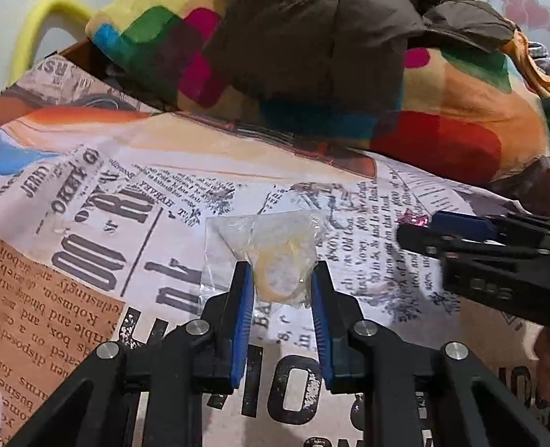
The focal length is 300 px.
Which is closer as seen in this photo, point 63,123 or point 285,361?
point 285,361

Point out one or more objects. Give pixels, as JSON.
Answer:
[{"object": "clear plastic packet", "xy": [268, 253]}]

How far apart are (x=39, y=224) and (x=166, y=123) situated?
0.507 ft

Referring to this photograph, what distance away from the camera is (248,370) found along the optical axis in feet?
0.496

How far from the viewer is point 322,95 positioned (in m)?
0.252

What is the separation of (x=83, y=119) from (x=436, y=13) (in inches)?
18.02

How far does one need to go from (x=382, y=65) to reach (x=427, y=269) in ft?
0.547

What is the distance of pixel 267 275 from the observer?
0.402 feet

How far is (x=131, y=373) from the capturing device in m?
0.066

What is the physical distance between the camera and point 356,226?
21.7 centimetres

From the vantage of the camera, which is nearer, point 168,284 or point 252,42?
point 168,284

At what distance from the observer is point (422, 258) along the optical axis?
20.5cm

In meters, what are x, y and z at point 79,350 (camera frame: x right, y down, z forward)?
(-0.117, 0.079, 0.140)

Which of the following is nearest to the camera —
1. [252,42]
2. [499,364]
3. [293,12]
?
[499,364]

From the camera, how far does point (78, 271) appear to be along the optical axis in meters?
0.170

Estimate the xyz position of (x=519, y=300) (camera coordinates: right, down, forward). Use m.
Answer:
(0.105, 0.037, 0.094)

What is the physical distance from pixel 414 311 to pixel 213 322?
5.80 inches

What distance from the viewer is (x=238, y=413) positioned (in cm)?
13.6
